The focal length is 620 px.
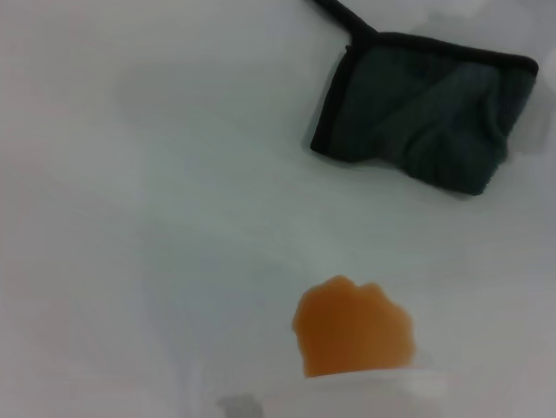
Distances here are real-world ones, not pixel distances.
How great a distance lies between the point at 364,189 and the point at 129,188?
0.121 metres

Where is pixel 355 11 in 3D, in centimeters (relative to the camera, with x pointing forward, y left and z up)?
(39.3, -4.8, 12.3)

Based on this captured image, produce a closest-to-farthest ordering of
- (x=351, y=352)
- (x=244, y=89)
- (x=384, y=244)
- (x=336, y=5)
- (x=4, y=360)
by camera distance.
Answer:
(x=4, y=360), (x=351, y=352), (x=384, y=244), (x=244, y=89), (x=336, y=5)

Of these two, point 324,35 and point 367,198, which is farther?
point 324,35

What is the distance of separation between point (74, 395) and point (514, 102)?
274mm

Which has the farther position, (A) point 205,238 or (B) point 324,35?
(B) point 324,35

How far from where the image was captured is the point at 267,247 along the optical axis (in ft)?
0.987

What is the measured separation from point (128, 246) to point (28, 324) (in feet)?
0.178

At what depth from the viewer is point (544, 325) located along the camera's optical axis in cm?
31.1

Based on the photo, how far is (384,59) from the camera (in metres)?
0.354

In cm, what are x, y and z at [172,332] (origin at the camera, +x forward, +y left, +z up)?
(27.2, 4.6, -5.4)

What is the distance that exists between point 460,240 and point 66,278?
0.641 ft

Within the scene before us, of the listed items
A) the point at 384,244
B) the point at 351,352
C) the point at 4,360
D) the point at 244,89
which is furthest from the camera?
the point at 244,89

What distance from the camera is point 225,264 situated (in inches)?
11.52

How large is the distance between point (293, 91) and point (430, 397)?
0.177 m

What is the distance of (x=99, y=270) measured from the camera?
0.915 ft

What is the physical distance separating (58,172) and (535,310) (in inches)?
9.58

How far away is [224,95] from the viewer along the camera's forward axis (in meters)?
0.342

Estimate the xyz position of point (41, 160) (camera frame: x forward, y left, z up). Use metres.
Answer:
(0.300, 0.115, 0.023)

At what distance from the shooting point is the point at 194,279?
0.286 metres

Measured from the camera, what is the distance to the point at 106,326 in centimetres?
26.7

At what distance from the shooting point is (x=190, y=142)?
1.057ft

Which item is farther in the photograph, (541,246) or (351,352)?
(541,246)
